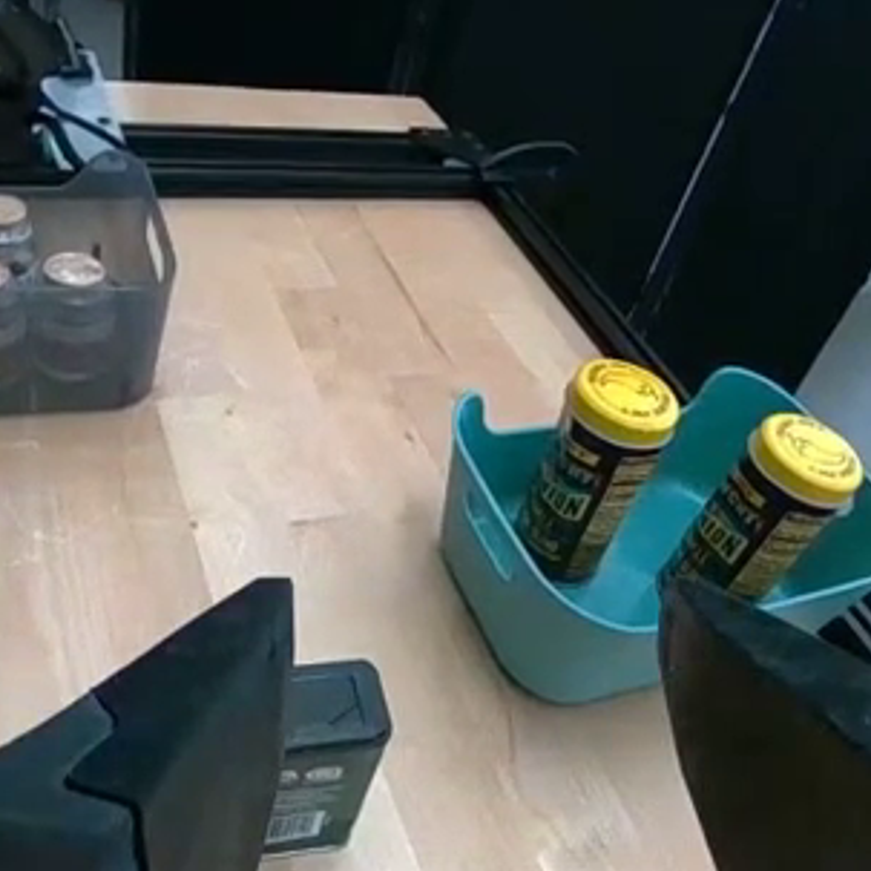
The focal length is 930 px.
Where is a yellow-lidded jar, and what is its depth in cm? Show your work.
Pixel: (622, 412)
Opposite edges: (553, 449), (634, 493)
Apparent span = √((634 − 553)² + (493 − 449)²) = 92 px
True span ≈ 4.1 cm
Depth = focal length × true span / apparent span = 930 × 4.1 / 92 = 41.4 cm
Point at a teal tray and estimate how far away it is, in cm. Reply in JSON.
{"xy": [570, 633], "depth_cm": 37.1}
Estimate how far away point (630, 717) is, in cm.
41.9
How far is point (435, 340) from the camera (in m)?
0.600
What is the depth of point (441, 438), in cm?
53.1
